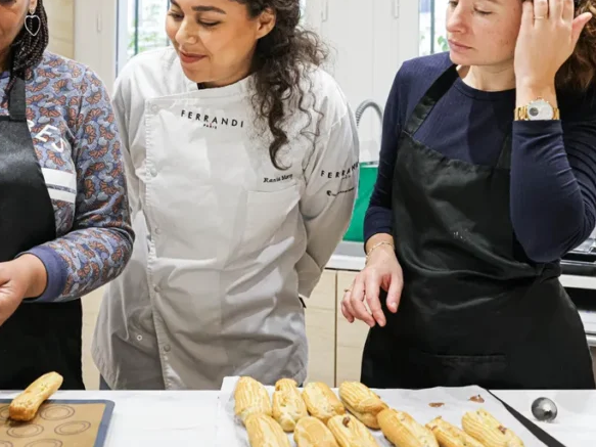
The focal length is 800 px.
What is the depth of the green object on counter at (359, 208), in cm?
304.7
